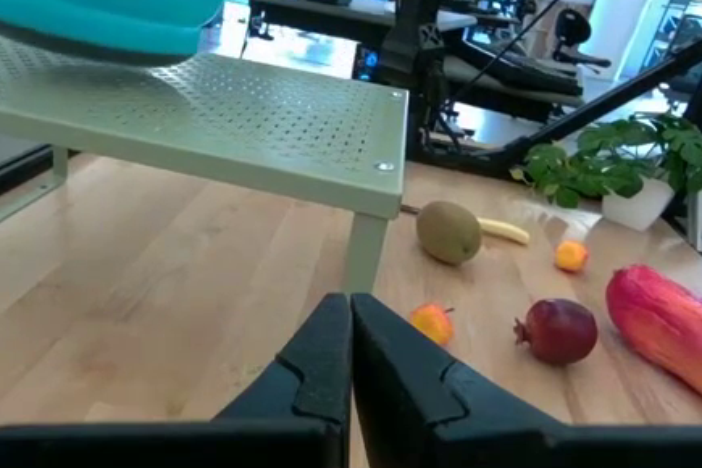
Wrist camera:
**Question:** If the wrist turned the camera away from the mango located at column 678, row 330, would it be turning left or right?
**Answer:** left

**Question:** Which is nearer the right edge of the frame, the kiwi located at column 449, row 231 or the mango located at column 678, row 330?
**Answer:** the mango

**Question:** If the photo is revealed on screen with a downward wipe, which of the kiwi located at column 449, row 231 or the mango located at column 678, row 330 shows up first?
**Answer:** the kiwi

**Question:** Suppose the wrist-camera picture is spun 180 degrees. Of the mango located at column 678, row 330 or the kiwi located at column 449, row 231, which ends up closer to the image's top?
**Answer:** the mango

